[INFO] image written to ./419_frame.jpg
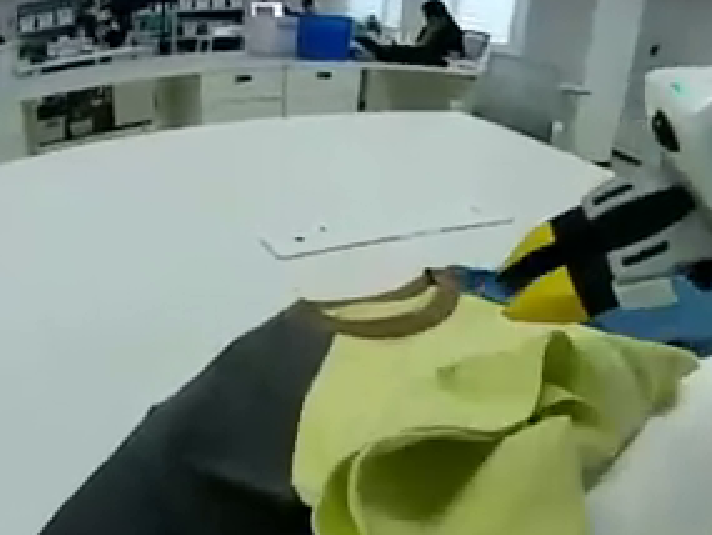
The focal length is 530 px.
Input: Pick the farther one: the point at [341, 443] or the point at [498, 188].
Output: point at [498, 188]
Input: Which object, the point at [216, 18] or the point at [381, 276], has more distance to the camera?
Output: point at [216, 18]
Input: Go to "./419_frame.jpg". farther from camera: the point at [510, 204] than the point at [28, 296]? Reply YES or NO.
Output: YES.
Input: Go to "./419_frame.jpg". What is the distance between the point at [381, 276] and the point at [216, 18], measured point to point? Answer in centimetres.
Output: 620.6
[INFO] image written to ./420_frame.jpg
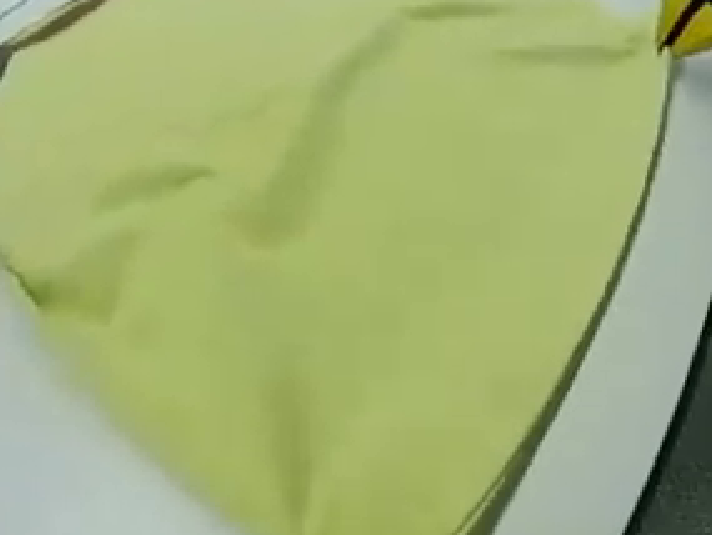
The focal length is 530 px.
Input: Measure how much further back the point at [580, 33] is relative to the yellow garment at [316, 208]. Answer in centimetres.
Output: 8.0
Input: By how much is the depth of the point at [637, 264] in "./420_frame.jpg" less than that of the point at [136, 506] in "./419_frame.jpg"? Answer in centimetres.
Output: 3.1
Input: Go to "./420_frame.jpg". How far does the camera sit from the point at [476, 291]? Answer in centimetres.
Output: 17.6
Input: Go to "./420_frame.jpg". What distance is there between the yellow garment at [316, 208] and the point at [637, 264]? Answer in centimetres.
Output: 12.5
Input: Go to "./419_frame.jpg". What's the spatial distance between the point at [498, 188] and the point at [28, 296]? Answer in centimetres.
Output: 57.0
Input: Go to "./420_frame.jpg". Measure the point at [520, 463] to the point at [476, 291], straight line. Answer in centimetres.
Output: 6.0
